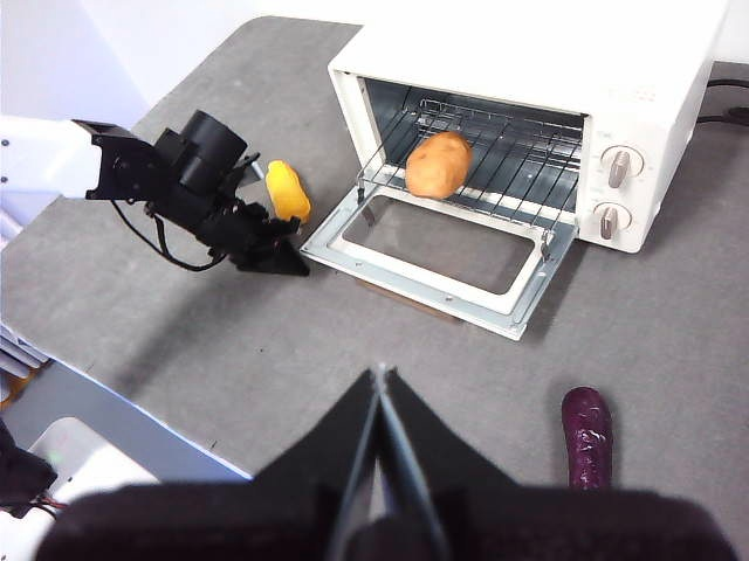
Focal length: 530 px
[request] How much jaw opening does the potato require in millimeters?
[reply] A grasp on the potato requires a jaw opening of about 75 mm.
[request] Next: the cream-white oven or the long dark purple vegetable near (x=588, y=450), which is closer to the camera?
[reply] Between the cream-white oven and the long dark purple vegetable near (x=588, y=450), the one closer to the camera is the long dark purple vegetable.
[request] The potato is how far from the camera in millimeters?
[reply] From the viewpoint of this photo, the potato is 585 mm away.
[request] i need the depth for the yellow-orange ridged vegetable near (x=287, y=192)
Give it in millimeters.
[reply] The distance from the camera to the yellow-orange ridged vegetable near (x=287, y=192) is 732 mm.
